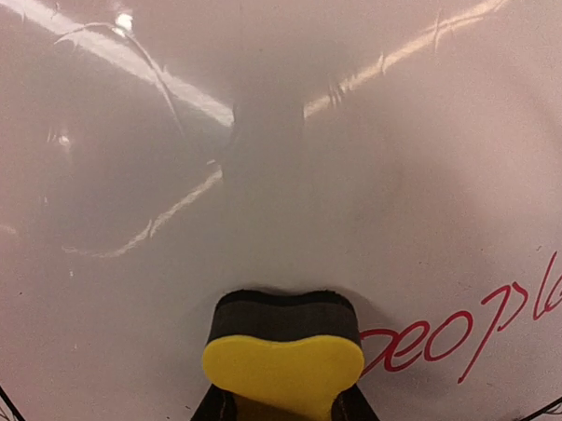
pixel of the whiteboard: (259, 129)
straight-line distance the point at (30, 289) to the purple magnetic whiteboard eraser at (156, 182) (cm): purple magnetic whiteboard eraser not visible
the point at (472, 71) depth (cm): 8
camera depth of the eraser at (281, 353) (cm): 7
